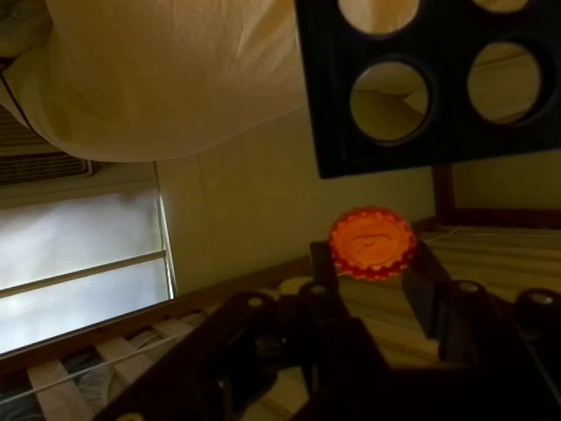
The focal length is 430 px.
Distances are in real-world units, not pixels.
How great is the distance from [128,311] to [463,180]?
149.6cm

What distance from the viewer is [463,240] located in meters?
1.605

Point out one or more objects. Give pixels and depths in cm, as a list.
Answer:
- game board [448, 106]: 12.7 cm

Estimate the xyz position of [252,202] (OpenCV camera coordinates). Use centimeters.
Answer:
(-9.6, -2.9, 149.7)

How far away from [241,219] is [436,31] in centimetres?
136.5

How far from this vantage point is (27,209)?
110.2 centimetres

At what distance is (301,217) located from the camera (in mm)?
1599

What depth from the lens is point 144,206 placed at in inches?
50.24

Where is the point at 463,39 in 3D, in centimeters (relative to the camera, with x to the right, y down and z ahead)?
(5.3, -5.0, 12.3)

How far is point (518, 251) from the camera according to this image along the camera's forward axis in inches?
54.20

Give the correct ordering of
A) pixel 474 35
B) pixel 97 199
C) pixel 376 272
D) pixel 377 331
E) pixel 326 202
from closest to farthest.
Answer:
pixel 474 35, pixel 376 272, pixel 377 331, pixel 97 199, pixel 326 202

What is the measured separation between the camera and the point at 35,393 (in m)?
0.925

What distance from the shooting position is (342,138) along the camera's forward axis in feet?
0.440

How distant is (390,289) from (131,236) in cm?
76.0

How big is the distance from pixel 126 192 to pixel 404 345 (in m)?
0.855

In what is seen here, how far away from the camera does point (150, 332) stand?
118.2 cm

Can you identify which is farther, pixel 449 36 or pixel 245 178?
pixel 245 178

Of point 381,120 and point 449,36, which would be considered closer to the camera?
point 449,36
